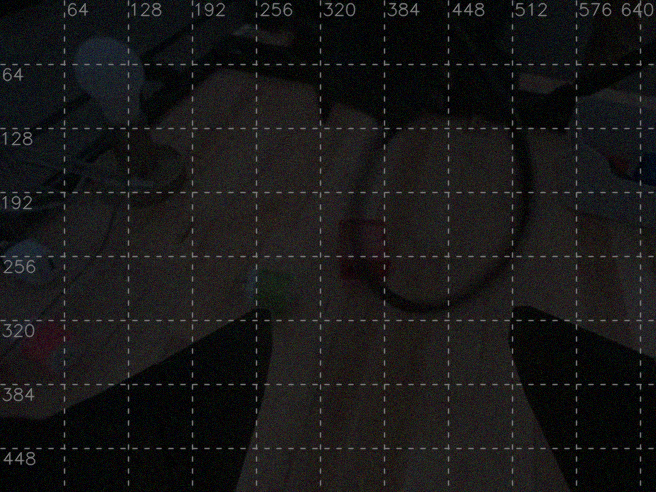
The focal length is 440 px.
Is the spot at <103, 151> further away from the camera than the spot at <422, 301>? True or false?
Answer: true
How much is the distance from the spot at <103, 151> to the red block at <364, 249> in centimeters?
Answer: 34.3 cm
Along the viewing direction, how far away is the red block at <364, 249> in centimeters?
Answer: 42.4 cm
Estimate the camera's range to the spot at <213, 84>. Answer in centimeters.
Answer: 71.2 cm
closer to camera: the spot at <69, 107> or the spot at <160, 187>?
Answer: the spot at <160, 187>
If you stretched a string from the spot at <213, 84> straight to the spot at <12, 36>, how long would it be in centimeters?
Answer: 317.5 cm
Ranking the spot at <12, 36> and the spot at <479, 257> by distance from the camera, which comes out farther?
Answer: the spot at <12, 36>
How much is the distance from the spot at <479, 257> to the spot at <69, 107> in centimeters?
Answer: 257.4 cm
